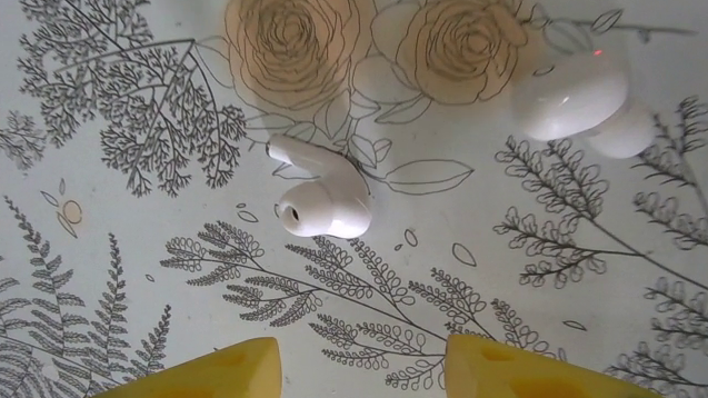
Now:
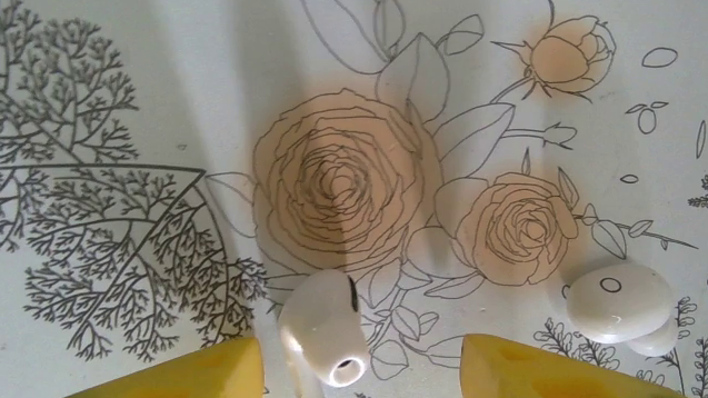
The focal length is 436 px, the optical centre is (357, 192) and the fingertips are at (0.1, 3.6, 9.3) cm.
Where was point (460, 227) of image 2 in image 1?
[399, 52]
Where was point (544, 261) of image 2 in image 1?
[493, 75]
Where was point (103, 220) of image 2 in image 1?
[138, 89]
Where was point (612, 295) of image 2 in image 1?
[547, 80]
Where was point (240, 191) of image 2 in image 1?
[219, 51]
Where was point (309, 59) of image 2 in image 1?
out of view
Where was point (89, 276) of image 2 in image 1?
[134, 132]
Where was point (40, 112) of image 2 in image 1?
[97, 18]
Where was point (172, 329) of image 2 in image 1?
[186, 169]
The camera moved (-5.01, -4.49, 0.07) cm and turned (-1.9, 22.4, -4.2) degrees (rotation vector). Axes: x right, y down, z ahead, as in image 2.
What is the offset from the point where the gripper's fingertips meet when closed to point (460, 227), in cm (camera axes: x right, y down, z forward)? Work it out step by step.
Same point in image 1: (399, 52)
Lens distortion: small
Corrected for the turn = (399, 52) rotated by (1.9, -22.4, 4.2) degrees = (236, 28)
Parallax in x = 236 - 460 = -224 px
Pixels from centre = 236 - 357 = -121 px
Depth = (focal length * move right - pixels from centre * move ahead) / parallax = (436 * (-5.01) - (-121) * 0.07) / (-224) = (-2184.36 - (-8.47)) / (-224) = -2175.89 / (-224) = 9.7 cm
Right of the camera = (x - centre x) * depth / focal length = (460 - 357) * 9.7 / 436 = 2.3 cm
Down from the camera = (y - centre y) * depth / focal length = (227 - 192) * 9.7 / 436 = 0.8 cm
Offset = (right, down, depth) - fingertips = (2.3, 0.8, 9.7) - (0.1, 3.6, 9.3) = (2.2, -2.8, 0.4) cm
Would the fingertips close on that exact spot? no
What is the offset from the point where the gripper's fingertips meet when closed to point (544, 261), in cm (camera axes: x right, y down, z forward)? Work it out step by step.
Same point in image 1: (493, 75)
Lens distortion: small
Corrected for the turn = (493, 75) rotated by (1.9, -22.4, 4.2) degrees = (327, 69)
Parallax in x = 327 - 544 = -217 px
Pixels from centre = 327 - 357 = -30 px
Depth = (focal length * move right - pixels from centre * move ahead) / parallax = (436 * (-5.01) - (-30) * 0.07) / (-217) = (-2184.36 - (-2.1)) / (-217) = -2182.26 / (-217) = 10.1 cm
Right of the camera = (x - centre x) * depth / focal length = (544 - 357) * 10.1 / 436 = 4.3 cm
Down from the camera = (y - centre y) * depth / focal length = (261 - 192) * 10.1 / 436 = 1.6 cm
Offset = (right, down, depth) - fingertips = (4.3, 1.6, 10.1) - (0.1, 3.6, 9.3) = (4.2, -2.0, 0.8) cm
Would the fingertips close on that exact spot? maybe
